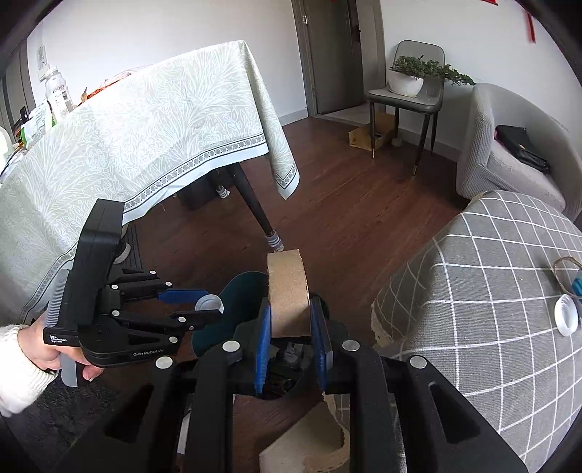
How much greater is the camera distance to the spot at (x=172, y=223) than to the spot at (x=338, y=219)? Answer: 172 millimetres
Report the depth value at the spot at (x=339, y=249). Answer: 839 millimetres
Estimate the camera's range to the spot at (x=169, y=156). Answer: 383 millimetres
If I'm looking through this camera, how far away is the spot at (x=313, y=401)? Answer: 497 millimetres
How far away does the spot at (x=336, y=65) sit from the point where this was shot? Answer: 1784 millimetres
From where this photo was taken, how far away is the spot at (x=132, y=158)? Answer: 328 millimetres
